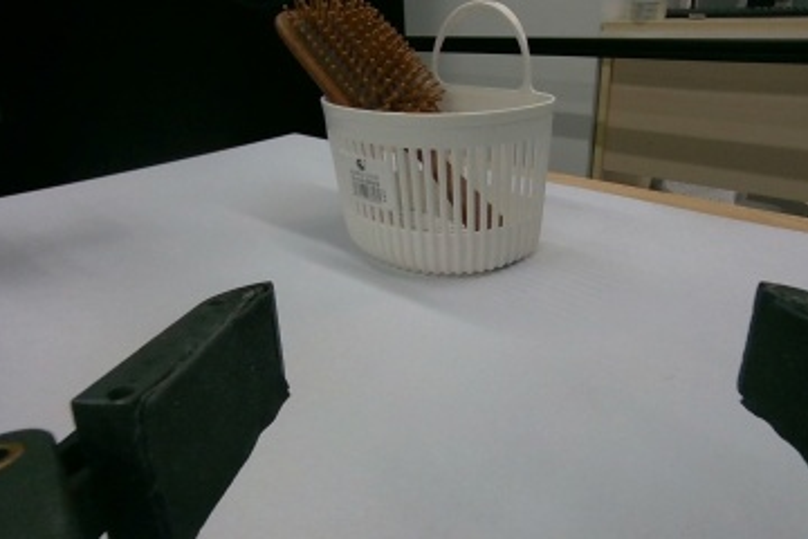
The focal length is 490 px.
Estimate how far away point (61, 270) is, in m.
0.327
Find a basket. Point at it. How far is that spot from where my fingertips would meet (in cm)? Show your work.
Where the fingertips would meet: pixel (504, 297), depth ≈ 11.2 cm
Basket: pixel (441, 185), depth ≈ 28.0 cm
Ahead = object depth − fingertip depth = 28.0 − 11.2 = 16.8 cm
Right of the fingertips ≈ -2.3 cm
Down from the fingertips ≈ -5.4 cm
Straight-line distance = √(ahead² + right² + down²) = √(16.8² + (-2.3)² + (-5.4)²) = 17.8 cm
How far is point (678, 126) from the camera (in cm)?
135.3
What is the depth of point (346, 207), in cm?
32.9
